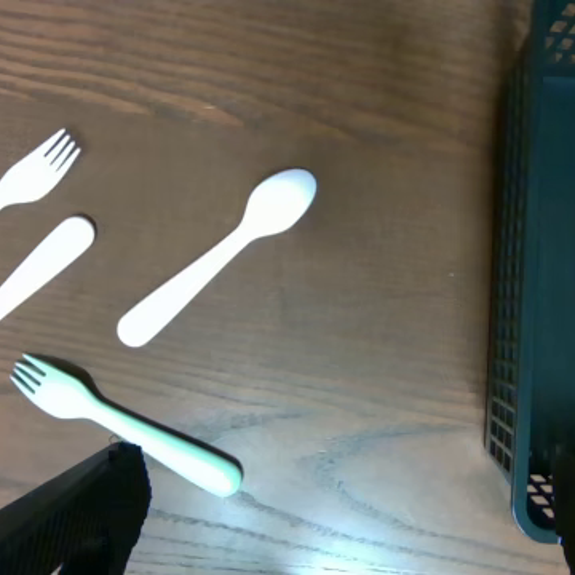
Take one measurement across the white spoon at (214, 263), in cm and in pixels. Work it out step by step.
True span ~ 15.9 cm
Opposite edges: (129, 346), (308, 173)
Span in pixels = sqrt((308 - 129)**2 + (346 - 173)**2) = 249 px
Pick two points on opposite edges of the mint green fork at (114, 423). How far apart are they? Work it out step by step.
True span ~ 15.8 cm
Opposite edges: (14, 370), (237, 489)
Span in pixels = sqrt((237 - 14)**2 + (489 - 370)**2) = 253 px
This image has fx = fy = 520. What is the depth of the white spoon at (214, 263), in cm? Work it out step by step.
Distance = focal length * true span / span in pixels = 520 * 15.9 / 249 = 33.2 cm
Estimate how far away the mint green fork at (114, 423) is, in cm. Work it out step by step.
Distance = focal length * true span / span in pixels = 520 * 15.8 / 253 = 32.5 cm
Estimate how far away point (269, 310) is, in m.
0.337
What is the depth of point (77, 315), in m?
0.329
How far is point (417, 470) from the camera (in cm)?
33.9
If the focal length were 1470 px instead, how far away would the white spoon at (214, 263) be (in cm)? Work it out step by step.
Distance = focal length * true span / span in pixels = 1470 * 15.9 / 249 = 93.9 cm
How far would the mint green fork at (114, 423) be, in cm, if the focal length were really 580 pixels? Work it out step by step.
Distance = focal length * true span / span in pixels = 580 * 15.8 / 253 = 36.2 cm
